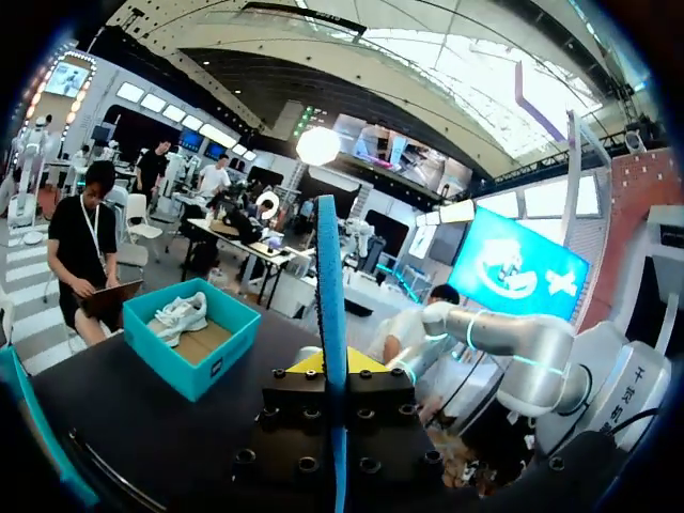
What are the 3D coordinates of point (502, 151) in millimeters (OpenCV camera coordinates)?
(4102, -2786, 4098)

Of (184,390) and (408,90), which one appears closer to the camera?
(184,390)

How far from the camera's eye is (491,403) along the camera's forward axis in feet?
4.082

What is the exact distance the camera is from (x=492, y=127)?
3.750m

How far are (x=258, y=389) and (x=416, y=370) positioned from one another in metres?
0.461

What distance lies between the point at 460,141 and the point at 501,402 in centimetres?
606.5

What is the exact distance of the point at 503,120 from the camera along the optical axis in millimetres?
3248

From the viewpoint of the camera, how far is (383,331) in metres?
1.426

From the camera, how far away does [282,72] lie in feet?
14.035

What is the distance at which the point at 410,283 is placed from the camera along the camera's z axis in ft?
19.603

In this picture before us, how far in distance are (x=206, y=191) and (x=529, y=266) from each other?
4385 mm

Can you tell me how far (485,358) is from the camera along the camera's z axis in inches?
79.02

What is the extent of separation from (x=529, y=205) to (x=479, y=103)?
2793mm

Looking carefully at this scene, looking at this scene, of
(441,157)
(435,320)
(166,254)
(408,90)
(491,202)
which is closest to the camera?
(435,320)

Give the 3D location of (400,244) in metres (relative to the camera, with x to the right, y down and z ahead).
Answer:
(1.828, -0.531, 6.708)

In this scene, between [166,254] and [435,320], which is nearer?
[435,320]

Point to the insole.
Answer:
(332, 290)

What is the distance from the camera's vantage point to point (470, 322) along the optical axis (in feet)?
1.549
